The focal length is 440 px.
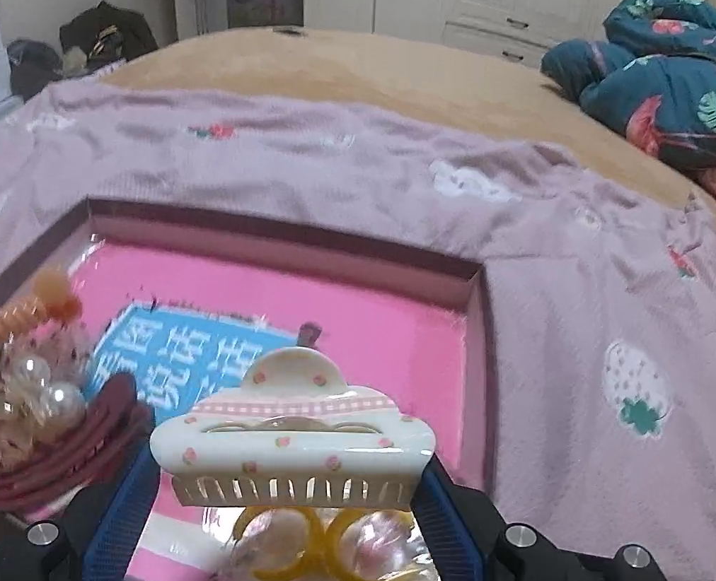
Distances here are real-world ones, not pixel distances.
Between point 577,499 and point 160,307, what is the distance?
27.3cm

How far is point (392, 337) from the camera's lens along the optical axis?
0.874 feet

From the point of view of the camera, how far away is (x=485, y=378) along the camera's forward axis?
21.9 cm

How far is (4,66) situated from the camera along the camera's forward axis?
3.215 ft

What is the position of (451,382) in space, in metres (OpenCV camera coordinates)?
(0.055, 0.052, 0.246)

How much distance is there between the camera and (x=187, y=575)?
14.4 centimetres

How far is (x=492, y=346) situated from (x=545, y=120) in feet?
2.37

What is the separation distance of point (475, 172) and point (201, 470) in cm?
41.5

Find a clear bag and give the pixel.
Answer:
(329, 546)

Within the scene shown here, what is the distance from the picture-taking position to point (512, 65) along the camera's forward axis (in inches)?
50.97

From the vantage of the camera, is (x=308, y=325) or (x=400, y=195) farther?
(x=400, y=195)

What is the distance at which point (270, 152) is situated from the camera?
424 millimetres

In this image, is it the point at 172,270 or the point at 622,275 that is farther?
the point at 622,275

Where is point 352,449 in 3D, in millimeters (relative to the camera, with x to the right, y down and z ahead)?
(-1, 39, 103)

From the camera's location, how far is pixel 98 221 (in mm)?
298

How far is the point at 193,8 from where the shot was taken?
2191 mm

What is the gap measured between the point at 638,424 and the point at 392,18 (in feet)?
8.11

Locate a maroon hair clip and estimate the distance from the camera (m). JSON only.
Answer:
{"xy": [67, 461], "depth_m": 0.153}
